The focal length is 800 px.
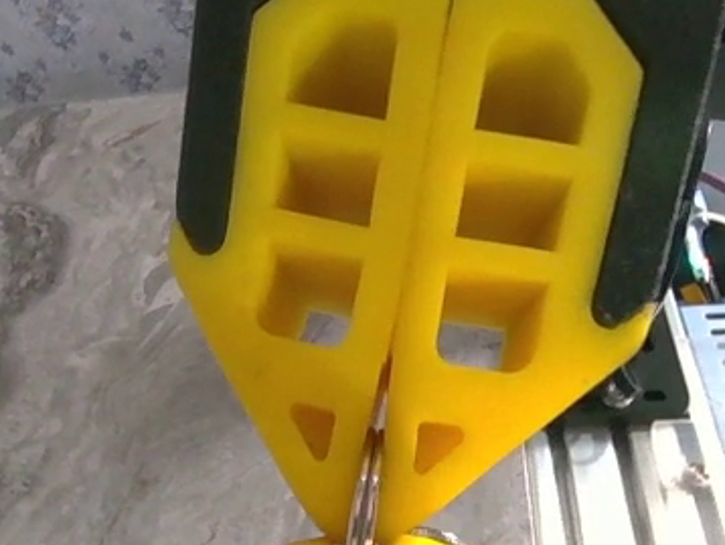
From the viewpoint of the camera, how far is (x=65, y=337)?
0.472m

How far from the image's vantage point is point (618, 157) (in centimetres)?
8.1

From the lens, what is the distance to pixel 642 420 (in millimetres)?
386

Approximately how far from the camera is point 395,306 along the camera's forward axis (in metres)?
0.085

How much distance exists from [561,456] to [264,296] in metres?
0.322

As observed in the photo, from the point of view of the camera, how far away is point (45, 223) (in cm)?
55.2

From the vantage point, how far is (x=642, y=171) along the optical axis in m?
0.081

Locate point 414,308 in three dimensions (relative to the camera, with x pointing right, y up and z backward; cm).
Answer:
(0.5, -0.4, -8.5)

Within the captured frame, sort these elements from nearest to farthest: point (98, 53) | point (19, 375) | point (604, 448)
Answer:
point (604, 448), point (19, 375), point (98, 53)

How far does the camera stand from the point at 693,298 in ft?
1.455

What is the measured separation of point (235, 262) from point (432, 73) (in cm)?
2.9

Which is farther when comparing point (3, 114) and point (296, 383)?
point (3, 114)

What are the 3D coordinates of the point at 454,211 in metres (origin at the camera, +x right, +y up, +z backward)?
(0.010, 0.006, -0.083)

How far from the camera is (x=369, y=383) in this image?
86mm

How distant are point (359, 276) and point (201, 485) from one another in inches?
12.91

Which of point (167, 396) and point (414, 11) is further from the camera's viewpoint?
point (167, 396)

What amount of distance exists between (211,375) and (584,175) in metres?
0.377
